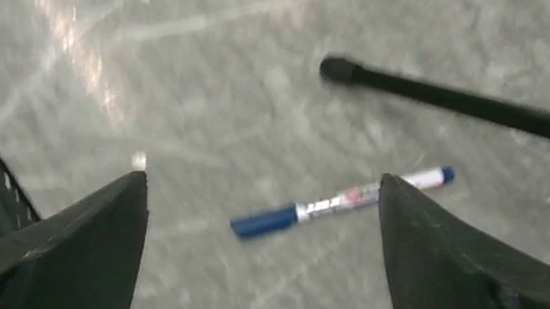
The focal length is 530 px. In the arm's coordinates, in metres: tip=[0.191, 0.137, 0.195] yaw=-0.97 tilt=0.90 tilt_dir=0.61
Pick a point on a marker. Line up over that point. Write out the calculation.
Marker: at (259, 224)
Going straight down, the gripper lands at: (276, 154)
Error right in the picture: about -0.010 m
Error up in the picture: about -0.043 m
Picture right, in the arm's axes = (cos(yaw), sin(yaw)) = (cos(-0.97), sin(-0.97)) = (0.565, -0.825)
Picture up, in the arm's axes = (-sin(yaw), cos(yaw)) = (0.825, 0.565)
Move = error right * picture right + error up * picture up = -0.010 * (0.565, -0.825) + (-0.043) * (0.825, 0.565) = (-0.041, -0.016) m
New position = tip + move = (0.191, 0.137) + (-0.041, -0.016) = (0.150, 0.121) m
Distance to move = sqrt((-0.041)^2 + (-0.016)^2) = 0.044 m
Lined up before the move (within 0.02 m)? 0.044 >= 0.02, so no
